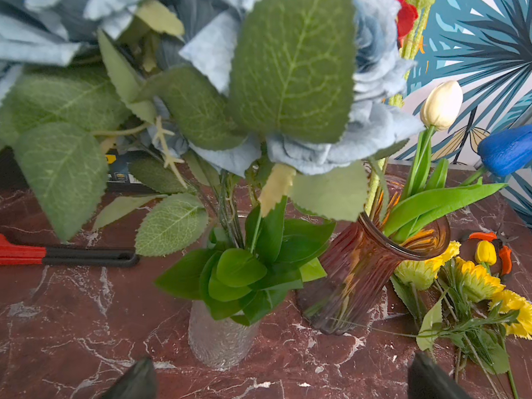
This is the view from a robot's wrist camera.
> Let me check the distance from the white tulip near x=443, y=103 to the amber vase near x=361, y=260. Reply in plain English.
Straight-line distance, the white tulip near x=443, y=103 to the amber vase near x=361, y=260: 16.7 centimeters.
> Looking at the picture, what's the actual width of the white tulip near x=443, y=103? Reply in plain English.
A grasp on the white tulip near x=443, y=103 requires a jaw opening of about 3.3 centimeters.
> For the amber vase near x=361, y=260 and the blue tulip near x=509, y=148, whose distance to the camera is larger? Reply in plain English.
From the camera's viewpoint, the farther of the amber vase near x=361, y=260 and the blue tulip near x=509, y=148 is the amber vase.
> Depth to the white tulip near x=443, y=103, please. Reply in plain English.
As far as I can tell, the white tulip near x=443, y=103 is 27.8 centimeters from the camera.
